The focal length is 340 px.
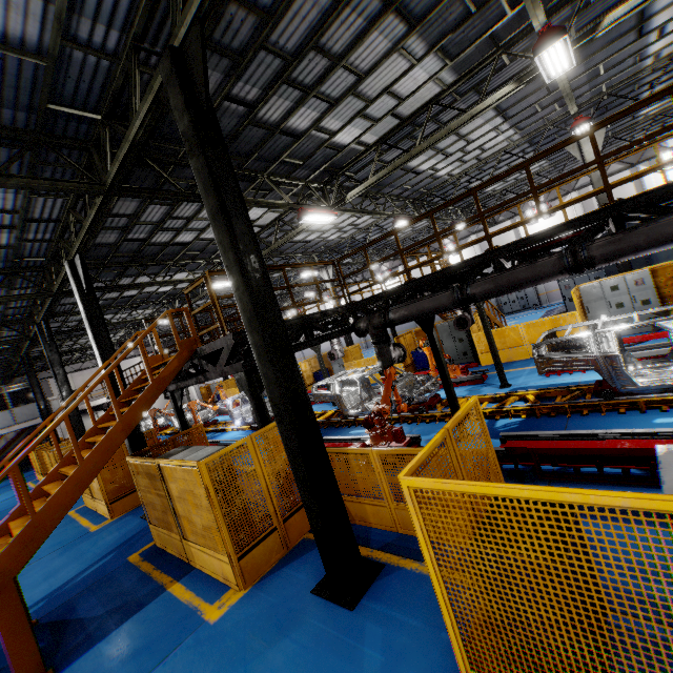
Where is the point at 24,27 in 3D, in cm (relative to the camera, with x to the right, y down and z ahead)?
(-453, -448, 489)

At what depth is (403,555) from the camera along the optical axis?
5.16 meters

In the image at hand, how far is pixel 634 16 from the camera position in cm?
912

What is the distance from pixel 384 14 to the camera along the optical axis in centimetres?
652

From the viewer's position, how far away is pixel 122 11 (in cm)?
508

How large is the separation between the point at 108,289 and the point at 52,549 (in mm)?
9083

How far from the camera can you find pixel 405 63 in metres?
8.10

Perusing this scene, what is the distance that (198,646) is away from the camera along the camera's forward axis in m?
4.71

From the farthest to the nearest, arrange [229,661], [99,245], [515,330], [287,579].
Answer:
[515,330] > [99,245] > [287,579] > [229,661]

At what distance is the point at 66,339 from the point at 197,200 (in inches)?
899

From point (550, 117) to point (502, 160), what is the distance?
3.31 meters

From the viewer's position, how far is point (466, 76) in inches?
360

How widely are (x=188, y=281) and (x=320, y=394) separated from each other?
8.77 metres

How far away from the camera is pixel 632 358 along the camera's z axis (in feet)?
27.0

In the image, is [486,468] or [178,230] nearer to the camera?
[486,468]

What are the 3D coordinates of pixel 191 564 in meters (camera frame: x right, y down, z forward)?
(-2.92, 4.60, 6.79)

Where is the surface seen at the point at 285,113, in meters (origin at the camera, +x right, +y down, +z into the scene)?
(-1.28, -5.62, 8.46)

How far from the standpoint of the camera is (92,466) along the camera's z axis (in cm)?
597

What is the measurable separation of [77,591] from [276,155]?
11.9 m

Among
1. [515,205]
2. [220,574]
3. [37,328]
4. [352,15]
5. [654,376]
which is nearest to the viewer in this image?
[220,574]

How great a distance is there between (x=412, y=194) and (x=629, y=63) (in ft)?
28.8

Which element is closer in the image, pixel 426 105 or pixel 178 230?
pixel 426 105

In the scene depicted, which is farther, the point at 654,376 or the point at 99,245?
the point at 99,245
